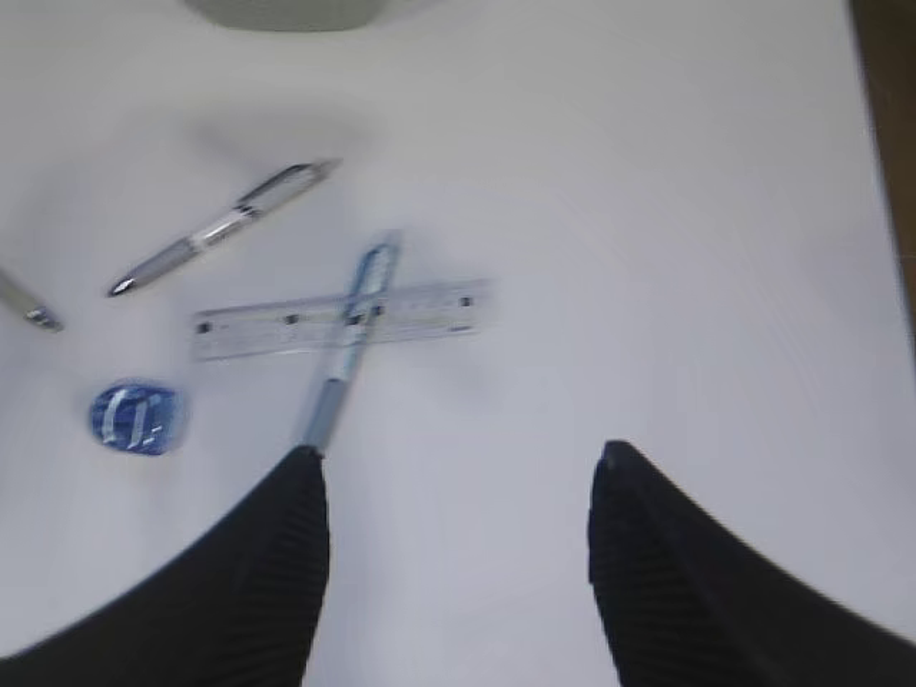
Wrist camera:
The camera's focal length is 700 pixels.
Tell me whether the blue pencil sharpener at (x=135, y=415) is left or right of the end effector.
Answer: My answer: left.
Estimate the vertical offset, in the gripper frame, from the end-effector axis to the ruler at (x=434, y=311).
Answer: For the arm to point straight at the ruler at (x=434, y=311), its up/down shift in the gripper frame is 8.9 centimetres down.
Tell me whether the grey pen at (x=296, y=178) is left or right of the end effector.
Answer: My answer: left.
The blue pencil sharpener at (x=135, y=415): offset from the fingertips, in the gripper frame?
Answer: It's 16.4 centimetres to the left, 12.8 centimetres down and 22.2 centimetres forward in the gripper's frame.
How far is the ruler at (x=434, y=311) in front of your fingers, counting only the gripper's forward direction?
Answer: The ruler at (x=434, y=311): 26.6 centimetres.
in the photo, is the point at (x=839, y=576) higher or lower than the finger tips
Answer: In the photo, the point at (x=839, y=576) appears lower than the finger tips.
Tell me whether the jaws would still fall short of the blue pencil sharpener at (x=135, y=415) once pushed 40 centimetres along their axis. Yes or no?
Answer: no
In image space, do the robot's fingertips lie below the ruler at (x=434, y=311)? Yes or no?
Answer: Yes.
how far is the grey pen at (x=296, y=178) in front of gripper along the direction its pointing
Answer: That'd be 30.9 centimetres.
